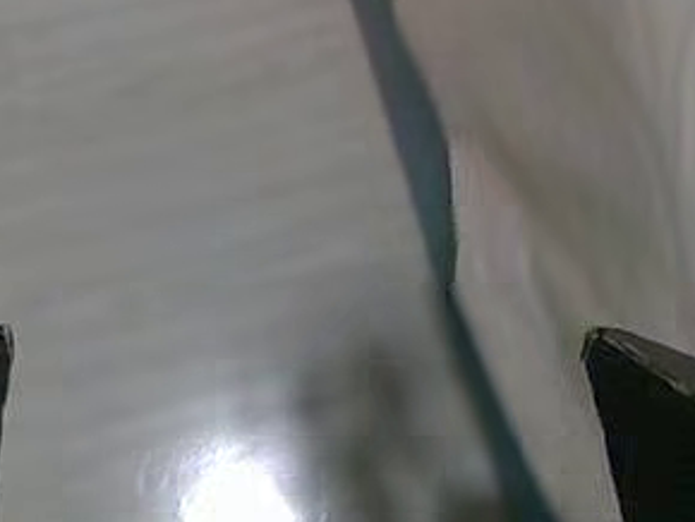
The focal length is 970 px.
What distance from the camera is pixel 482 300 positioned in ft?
1.504

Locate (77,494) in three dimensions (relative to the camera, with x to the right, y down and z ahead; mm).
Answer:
(-192, 166, 679)

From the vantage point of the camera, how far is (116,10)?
75.9 cm

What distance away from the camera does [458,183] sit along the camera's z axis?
45.3cm

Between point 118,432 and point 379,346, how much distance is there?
192mm

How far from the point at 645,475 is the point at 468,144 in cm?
33.6

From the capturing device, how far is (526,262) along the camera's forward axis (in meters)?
0.397

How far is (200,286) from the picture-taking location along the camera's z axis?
2.273ft

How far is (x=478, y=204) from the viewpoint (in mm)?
434

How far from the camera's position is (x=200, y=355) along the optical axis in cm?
68.1

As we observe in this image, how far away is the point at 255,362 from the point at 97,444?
0.413ft

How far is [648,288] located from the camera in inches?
11.89

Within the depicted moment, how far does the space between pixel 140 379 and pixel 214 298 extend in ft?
0.256

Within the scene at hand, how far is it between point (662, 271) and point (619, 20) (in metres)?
0.073

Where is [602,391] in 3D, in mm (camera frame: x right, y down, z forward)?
(28, 15, 114)

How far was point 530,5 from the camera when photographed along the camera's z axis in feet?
1.102

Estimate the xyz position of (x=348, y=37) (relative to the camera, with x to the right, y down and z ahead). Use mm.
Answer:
(0, -173, 754)
